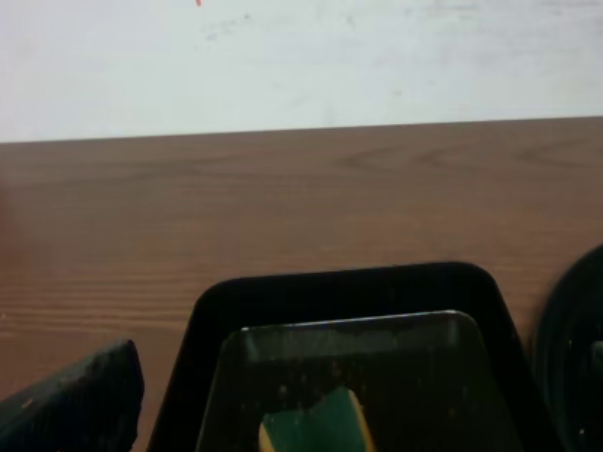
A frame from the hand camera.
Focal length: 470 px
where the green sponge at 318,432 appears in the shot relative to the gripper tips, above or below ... Below.
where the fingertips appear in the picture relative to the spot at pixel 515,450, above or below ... Above.
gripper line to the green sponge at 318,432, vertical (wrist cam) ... 0.124 m down.
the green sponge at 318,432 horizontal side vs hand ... Left.
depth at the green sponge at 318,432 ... 0.221 m.
